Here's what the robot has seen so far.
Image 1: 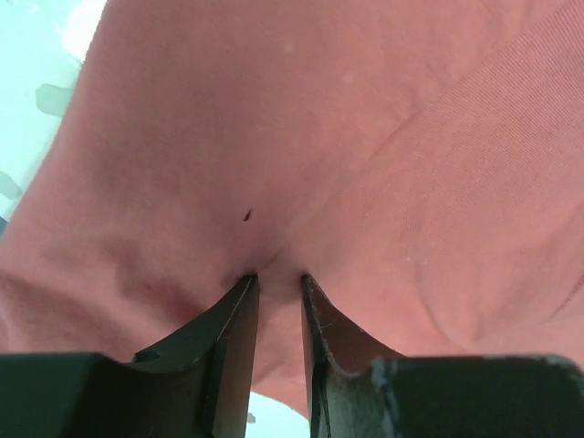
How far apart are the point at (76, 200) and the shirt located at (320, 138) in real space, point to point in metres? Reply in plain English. From the point at (76, 200) to the shirt located at (320, 138) it is 0.079 metres.
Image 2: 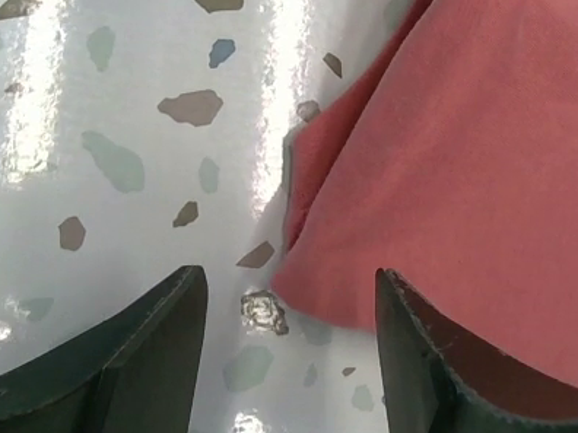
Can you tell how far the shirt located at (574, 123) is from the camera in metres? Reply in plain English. The shirt located at (574, 123) appears at a camera distance of 0.205 metres.
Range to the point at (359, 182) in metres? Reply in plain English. The depth of the point at (359, 182) is 0.179 metres.
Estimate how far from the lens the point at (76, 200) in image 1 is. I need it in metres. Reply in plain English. In camera coordinates, the point at (76, 200) in image 1 has a depth of 0.110 metres.
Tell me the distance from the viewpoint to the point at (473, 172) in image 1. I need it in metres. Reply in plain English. The camera's distance to the point at (473, 172) in image 1 comes out to 0.133 metres.
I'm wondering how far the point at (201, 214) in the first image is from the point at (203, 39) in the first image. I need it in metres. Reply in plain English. The distance from the point at (203, 39) in the first image to the point at (201, 214) in the first image is 0.054 metres.
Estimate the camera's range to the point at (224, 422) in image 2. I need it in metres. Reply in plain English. The distance from the camera to the point at (224, 422) in image 2 is 0.197 metres.
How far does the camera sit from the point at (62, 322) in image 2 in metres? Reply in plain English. The camera is separated from the point at (62, 322) in image 2 by 0.178 metres.
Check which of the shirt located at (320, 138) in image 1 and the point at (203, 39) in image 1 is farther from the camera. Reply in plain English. From the camera's viewpoint, the farther of the shirt located at (320, 138) in image 1 and the point at (203, 39) in image 1 is the shirt located at (320, 138) in image 1.
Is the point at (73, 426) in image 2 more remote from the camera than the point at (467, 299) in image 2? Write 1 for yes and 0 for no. 0
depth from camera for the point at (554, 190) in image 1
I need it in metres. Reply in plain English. The estimated depth of the point at (554, 190) in image 1 from the camera is 0.144 metres.
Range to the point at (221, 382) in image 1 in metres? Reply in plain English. The range from the camera to the point at (221, 382) in image 1 is 0.070 metres.
